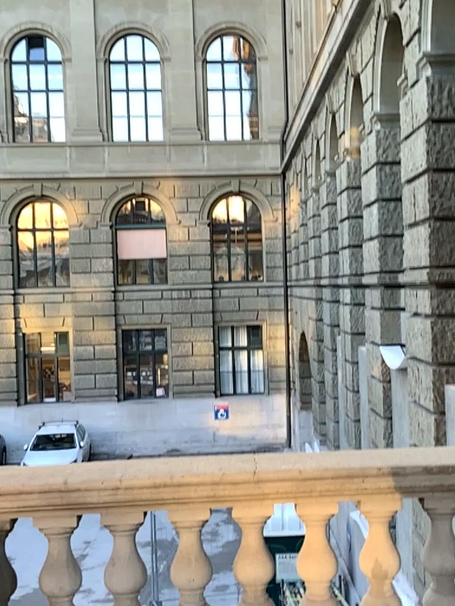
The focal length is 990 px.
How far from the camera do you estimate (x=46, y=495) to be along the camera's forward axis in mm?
3384

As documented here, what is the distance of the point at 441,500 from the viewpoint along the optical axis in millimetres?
3413

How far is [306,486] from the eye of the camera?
3.37 metres

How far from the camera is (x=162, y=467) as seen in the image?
3.40 metres

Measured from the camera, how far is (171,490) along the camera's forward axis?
3379 millimetres

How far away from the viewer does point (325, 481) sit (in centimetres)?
338

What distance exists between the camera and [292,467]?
3361 mm
